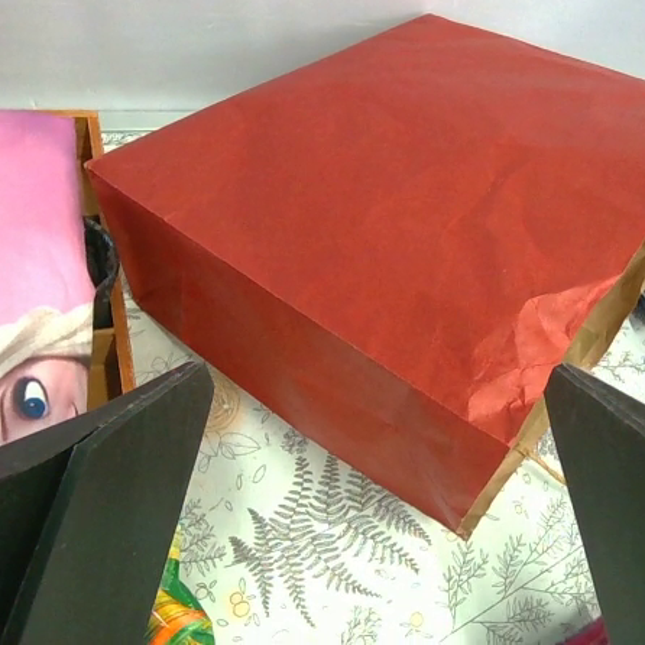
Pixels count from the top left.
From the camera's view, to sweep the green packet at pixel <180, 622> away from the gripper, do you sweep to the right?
no
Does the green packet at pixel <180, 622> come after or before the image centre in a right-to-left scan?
after
